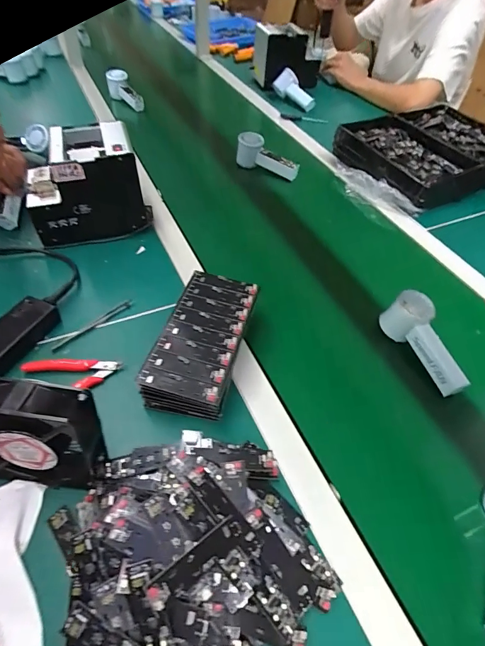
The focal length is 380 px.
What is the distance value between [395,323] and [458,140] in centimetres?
65.4

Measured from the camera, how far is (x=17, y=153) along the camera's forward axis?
749mm

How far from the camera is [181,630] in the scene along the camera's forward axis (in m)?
0.297

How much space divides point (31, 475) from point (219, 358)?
0.766ft

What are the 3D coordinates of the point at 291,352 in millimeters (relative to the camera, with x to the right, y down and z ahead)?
(85, 51, 665)

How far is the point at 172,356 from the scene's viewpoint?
46.2 centimetres

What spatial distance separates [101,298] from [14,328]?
5.24 inches

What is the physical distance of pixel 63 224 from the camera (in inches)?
25.92

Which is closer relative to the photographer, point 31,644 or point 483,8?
point 31,644

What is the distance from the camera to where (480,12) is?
1.034 meters

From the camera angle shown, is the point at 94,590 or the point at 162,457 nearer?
the point at 94,590

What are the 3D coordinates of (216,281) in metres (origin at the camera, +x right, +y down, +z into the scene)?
(-0.038, -0.060, 0.552)

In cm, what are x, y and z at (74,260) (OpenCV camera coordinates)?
(-28.8, -10.8, 65.5)

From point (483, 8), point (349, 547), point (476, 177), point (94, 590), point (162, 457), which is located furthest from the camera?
point (483, 8)

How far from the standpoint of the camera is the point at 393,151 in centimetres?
87.7

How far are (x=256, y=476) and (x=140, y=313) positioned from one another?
0.980 feet

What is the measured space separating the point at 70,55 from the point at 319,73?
0.913 m

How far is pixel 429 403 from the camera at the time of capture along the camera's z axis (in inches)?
25.33

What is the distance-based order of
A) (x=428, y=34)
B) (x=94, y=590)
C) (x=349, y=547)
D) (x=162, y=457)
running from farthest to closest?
(x=428, y=34), (x=349, y=547), (x=162, y=457), (x=94, y=590)

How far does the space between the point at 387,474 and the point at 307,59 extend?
127.2 cm

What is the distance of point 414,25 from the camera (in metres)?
1.203

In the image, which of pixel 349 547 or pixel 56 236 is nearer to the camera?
pixel 349 547

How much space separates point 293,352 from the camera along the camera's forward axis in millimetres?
665
